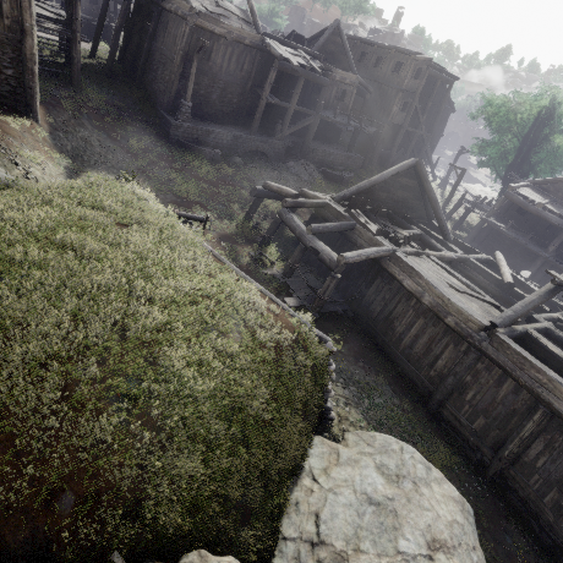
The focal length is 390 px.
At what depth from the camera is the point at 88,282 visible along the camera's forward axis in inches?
299

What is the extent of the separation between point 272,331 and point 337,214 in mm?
10321

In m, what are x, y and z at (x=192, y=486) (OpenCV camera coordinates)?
(-1.38, 3.18, 6.47)

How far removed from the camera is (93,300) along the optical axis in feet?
24.3

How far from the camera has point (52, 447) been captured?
5.84 m

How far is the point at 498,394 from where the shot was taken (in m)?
12.2

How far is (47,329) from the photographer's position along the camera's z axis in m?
6.67

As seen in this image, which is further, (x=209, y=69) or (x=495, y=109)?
(x=495, y=109)

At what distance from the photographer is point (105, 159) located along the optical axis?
61.4 feet

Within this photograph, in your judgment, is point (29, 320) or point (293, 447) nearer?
point (29, 320)

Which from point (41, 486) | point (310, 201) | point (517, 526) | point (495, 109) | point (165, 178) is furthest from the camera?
point (495, 109)

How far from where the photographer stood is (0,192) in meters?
9.64

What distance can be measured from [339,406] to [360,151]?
98.9ft

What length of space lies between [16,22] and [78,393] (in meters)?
15.5

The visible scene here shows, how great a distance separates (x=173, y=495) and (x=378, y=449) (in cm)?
594

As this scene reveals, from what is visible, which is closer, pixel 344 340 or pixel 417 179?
pixel 344 340

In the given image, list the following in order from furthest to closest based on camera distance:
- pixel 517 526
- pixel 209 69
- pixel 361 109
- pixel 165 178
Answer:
1. pixel 361 109
2. pixel 209 69
3. pixel 165 178
4. pixel 517 526

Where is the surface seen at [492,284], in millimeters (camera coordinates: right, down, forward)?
(10116, 85, 18588)

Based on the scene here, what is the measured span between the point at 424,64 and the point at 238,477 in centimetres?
3535

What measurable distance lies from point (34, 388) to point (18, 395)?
0.21 m

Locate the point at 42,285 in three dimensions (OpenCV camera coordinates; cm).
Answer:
(-438, 5, 731)

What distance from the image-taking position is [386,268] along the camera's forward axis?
15396 millimetres

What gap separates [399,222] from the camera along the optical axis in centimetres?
2066
